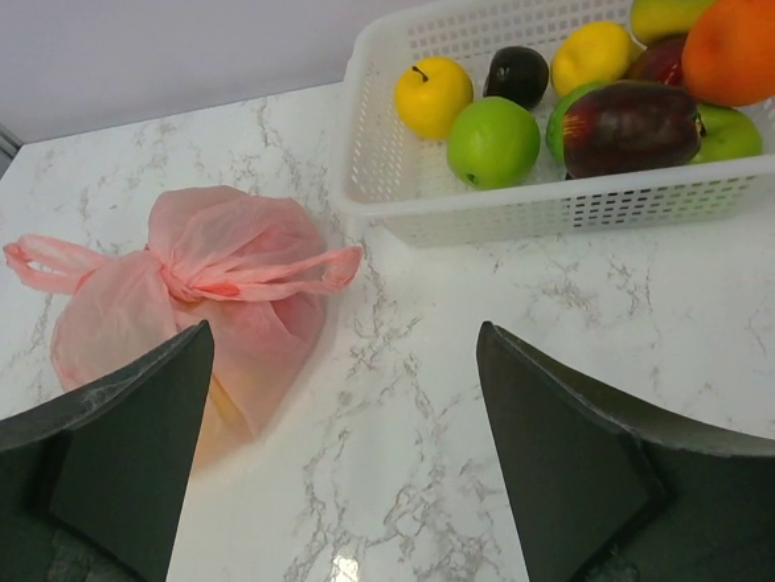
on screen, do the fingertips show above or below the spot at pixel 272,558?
above

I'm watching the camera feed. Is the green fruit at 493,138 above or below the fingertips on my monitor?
above

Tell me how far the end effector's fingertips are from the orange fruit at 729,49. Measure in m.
0.356 m

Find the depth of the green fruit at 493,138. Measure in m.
0.431 m

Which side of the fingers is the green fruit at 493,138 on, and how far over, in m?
0.125 m right

